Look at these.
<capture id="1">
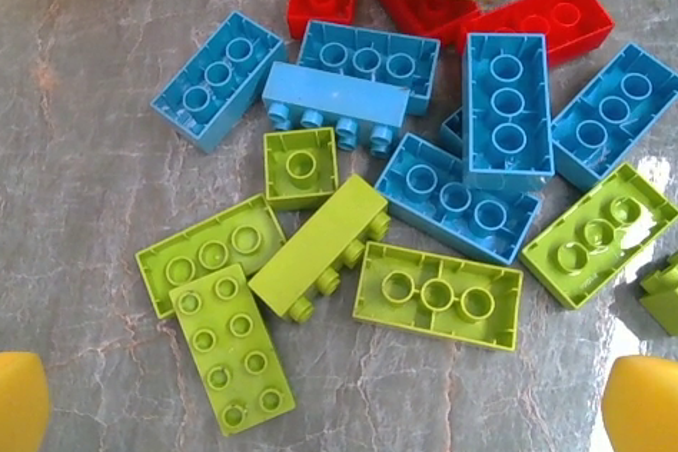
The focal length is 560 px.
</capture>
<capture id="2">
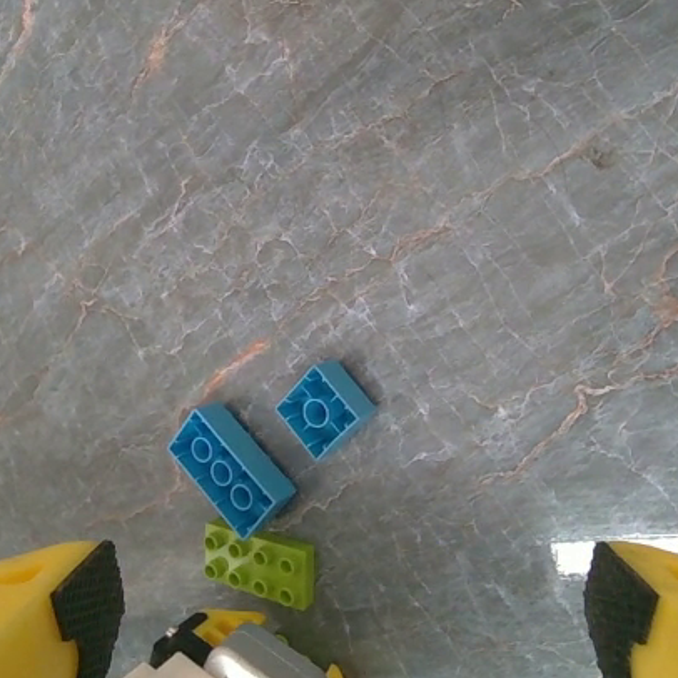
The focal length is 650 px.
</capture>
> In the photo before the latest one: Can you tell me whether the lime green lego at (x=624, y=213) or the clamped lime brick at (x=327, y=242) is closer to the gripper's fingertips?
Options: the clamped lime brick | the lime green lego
the clamped lime brick
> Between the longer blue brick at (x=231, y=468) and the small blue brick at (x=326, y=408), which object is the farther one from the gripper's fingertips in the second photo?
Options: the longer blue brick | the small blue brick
the longer blue brick
